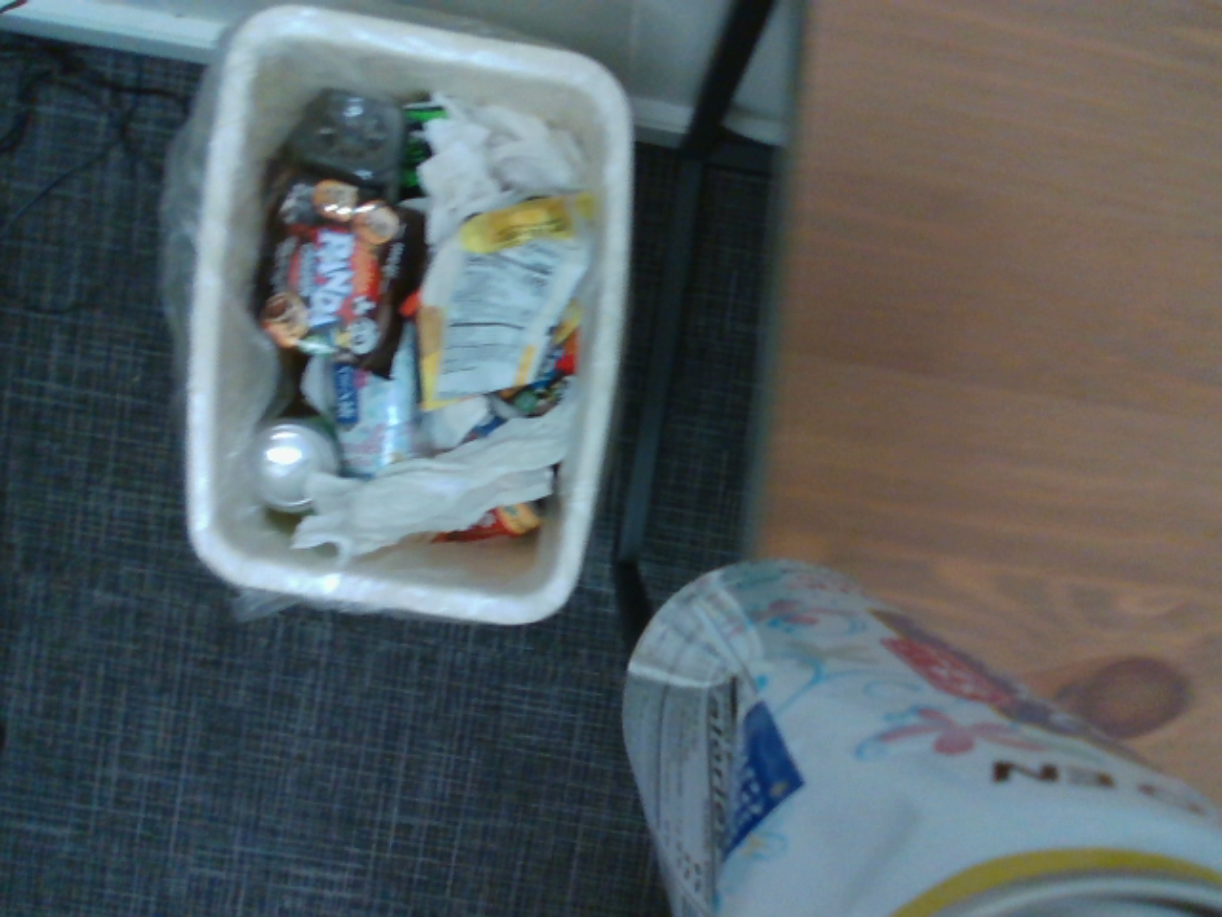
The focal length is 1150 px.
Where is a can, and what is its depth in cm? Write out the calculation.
Position in the image: (294, 447)
Edge pixels: (296, 419), (296, 512)
Size in the image = 512 - 419 = 93 px
Real size ~ 5.8 cm
Depth = focal length * real size / size in the image = 1150 * 5.8 / 93 = 71.7 cm
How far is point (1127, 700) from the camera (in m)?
0.28
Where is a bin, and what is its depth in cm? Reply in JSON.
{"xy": [291, 52], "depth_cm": 70.0}
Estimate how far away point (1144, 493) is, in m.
0.28
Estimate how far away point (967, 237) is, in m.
0.27
